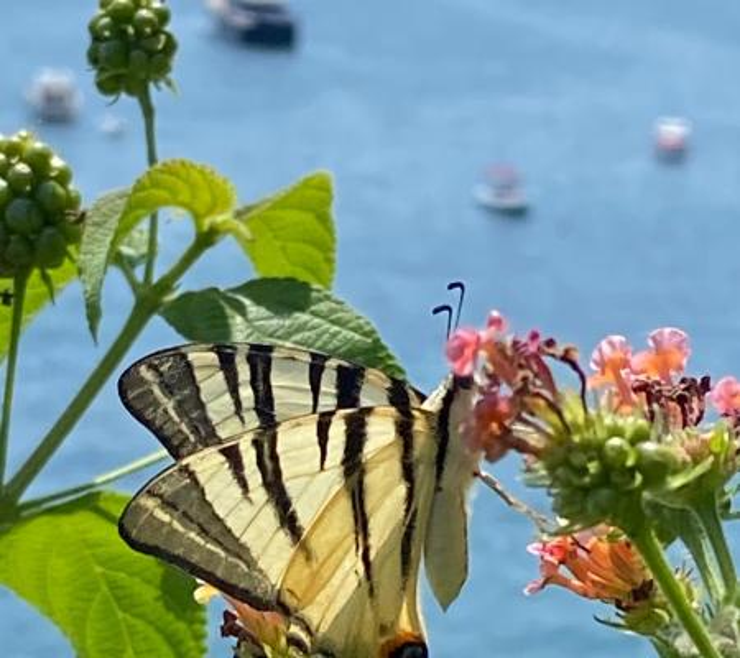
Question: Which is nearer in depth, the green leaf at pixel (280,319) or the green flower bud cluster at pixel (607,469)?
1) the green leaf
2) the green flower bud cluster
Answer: 2)

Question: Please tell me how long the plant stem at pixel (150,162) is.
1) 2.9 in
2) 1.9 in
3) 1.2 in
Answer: 3)

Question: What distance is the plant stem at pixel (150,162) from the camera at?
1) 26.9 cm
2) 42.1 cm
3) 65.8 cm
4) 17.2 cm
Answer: 2)

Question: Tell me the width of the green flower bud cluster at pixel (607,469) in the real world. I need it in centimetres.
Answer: 1.3 cm

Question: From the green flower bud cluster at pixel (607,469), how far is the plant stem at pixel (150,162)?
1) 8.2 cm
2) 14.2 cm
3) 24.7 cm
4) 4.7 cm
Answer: 2)

